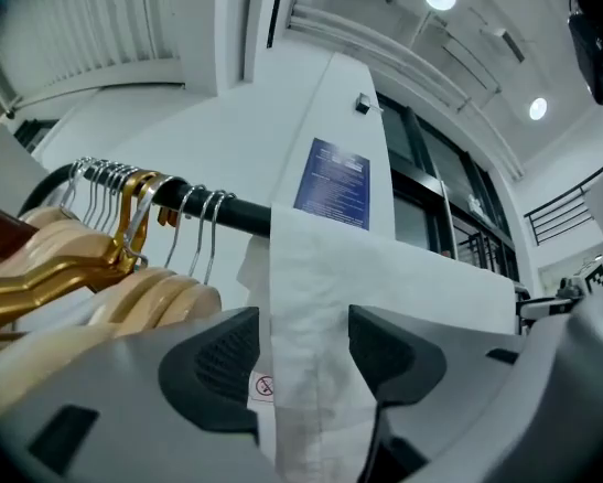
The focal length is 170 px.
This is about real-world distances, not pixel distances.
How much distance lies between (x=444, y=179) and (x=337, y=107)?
2060 millimetres

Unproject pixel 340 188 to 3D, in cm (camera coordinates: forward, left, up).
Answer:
(63.0, -15.3, 21.2)

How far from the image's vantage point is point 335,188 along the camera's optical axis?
625 mm

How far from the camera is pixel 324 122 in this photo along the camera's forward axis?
0.760 metres

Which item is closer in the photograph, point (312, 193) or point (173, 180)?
point (173, 180)

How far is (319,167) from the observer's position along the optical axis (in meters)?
0.639

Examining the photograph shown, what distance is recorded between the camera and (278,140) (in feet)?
2.115

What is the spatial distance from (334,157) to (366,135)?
36.1cm

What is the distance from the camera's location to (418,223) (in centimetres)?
133.7

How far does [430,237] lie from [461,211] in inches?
22.86

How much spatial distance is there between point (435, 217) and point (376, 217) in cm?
122.4

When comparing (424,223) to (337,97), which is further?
(424,223)

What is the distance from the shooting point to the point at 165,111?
0.573 metres

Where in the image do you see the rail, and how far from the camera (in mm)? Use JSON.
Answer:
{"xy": [233, 215], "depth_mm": 118}

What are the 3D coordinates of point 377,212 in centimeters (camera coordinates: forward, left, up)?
(64.6, -31.6, 11.8)

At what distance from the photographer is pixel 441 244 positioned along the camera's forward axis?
48.47 inches

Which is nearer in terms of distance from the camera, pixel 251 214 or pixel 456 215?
pixel 251 214

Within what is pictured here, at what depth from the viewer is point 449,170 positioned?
1.995 metres
